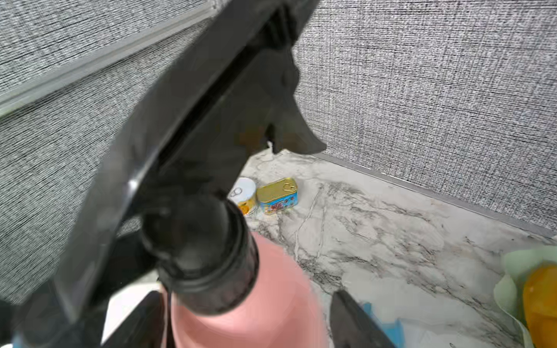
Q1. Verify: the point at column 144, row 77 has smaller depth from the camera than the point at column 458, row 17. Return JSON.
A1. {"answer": false}

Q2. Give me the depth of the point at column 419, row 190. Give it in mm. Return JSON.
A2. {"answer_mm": 674}

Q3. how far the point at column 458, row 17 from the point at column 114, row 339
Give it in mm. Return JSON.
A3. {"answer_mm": 587}

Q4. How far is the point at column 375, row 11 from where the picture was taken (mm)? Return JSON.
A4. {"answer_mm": 511}

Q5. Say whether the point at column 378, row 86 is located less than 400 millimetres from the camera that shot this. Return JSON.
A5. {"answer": false}

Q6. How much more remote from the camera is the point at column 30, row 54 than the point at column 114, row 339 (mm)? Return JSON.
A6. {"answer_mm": 343}

